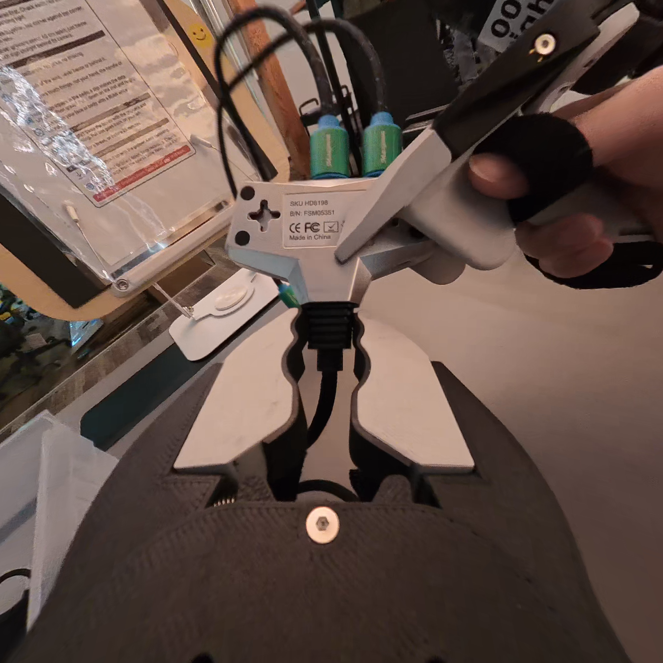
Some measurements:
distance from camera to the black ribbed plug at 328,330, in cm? Depth: 12.7 centimeters.
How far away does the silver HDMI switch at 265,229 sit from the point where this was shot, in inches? Roughly 5.2 inches from the viewpoint.
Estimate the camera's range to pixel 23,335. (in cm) That's 248.2 centimeters.
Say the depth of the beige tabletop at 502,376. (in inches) 8.8 inches from the camera.
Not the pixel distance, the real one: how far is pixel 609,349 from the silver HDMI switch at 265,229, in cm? Approximately 25.7 centimeters.
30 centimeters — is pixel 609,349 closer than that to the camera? yes
